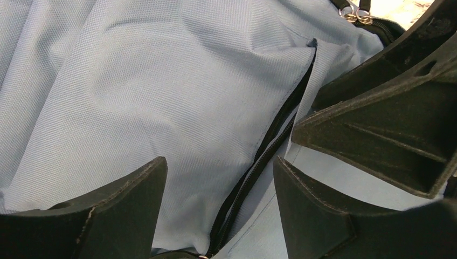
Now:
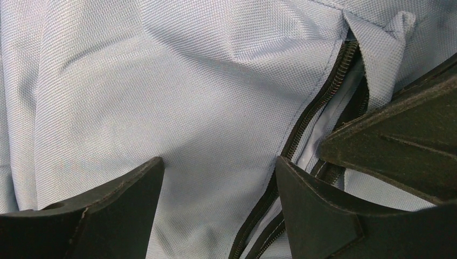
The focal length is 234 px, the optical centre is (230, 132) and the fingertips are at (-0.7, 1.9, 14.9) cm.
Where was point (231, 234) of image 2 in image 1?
[217, 202]
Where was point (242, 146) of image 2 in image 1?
[237, 125]
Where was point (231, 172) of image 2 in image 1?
[224, 145]
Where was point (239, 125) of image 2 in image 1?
[238, 108]
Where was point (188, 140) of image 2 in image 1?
[195, 113]
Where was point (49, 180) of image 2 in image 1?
[56, 132]
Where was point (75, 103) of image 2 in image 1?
[109, 59]
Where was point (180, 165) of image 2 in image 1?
[185, 135]
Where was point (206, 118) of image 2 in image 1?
[212, 99]
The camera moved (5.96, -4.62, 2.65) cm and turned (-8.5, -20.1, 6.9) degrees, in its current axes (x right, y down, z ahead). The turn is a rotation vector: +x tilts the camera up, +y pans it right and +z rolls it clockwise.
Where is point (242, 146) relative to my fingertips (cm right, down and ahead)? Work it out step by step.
Same point in image 1: (237, 125)
Lens distortion: small
With the camera's turn undone = (237, 125) rotated by (8.5, 20.1, -6.9) degrees = (321, 81)
Disparity in x = 321 - 242 = 79 px
Pixels from centre = 321 - 230 = 91 px
Depth = (focal length * move right - pixels from centre * move ahead) / disparity = (234 * 5.96 - 91 * 2.65) / 79 = (1394.64 - 241.15) / 79 = 1153.49 / 79 = 14.6 cm
Right of the camera = (x - centre x) * depth / focal length = (242 - 230) * 14.6 / 234 = 0.7 cm
Down from the camera = (y - centre y) * depth / focal length = (146 - 132) * 14.6 / 234 = 0.9 cm
From the fingertips = (right, down, depth) - fingertips = (0.7, 0.9, 14.6) - (-0.7, 1.9, 14.9) = (1.4, -1.0, -0.3) cm
Between the fingers? maybe
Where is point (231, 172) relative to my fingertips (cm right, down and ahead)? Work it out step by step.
Same point in image 1: (224, 145)
Lens distortion: small
With the camera's turn undone = (224, 145) rotated by (8.5, 20.1, -6.9) degrees = (309, 105)
Disparity in x = 309 - 231 = 78 px
Pixels from centre = 309 - 230 = 79 px
Depth = (focal length * move right - pixels from centre * move ahead) / disparity = (234 * 5.96 - 79 * 2.65) / 78 = (1394.64 - 209.35) / 78 = 1185.29 / 78 = 15.2 cm
Right of the camera = (x - centre x) * depth / focal length = (231 - 230) * 15.2 / 234 = 0.1 cm
Down from the camera = (y - centre y) * depth / focal length = (172 - 132) * 15.2 / 234 = 2.6 cm
From the fingertips = (right, down, depth) - fingertips = (0.1, 2.6, 15.2) - (-0.7, 1.9, 14.9) = (0.8, 0.7, 0.3) cm
Between the fingers? yes
